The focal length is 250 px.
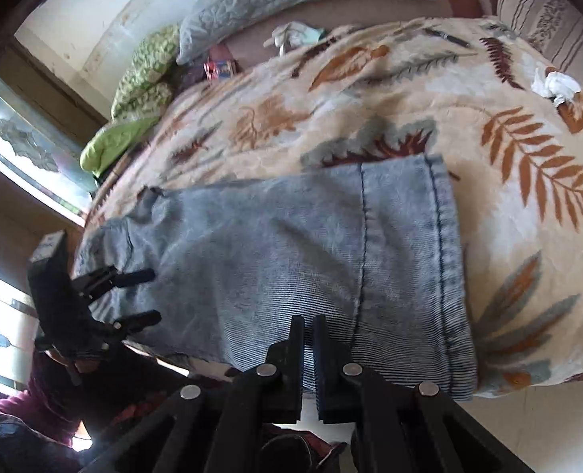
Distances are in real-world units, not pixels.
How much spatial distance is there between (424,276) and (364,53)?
0.418 meters

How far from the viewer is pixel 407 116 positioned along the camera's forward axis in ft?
0.717

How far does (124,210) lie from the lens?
1.491 feet

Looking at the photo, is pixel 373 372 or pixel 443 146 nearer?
pixel 373 372

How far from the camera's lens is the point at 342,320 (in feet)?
0.422

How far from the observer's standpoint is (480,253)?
130 millimetres

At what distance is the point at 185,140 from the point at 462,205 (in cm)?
51.5

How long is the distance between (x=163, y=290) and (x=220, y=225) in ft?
0.345

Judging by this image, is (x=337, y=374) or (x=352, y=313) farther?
(x=352, y=313)

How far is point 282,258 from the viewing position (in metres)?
0.172

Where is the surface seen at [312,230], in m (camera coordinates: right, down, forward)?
(0.015, -0.004, 0.173)

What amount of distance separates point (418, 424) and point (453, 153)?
0.684 feet

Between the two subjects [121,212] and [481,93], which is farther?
[121,212]

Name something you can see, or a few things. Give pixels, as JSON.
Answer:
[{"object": "crumpled tissue", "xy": [556, 83]}]

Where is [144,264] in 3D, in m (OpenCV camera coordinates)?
(-0.198, 0.034, 0.286)

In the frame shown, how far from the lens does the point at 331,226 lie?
0.548 feet

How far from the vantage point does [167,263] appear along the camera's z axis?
0.261 meters

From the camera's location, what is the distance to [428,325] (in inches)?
4.33
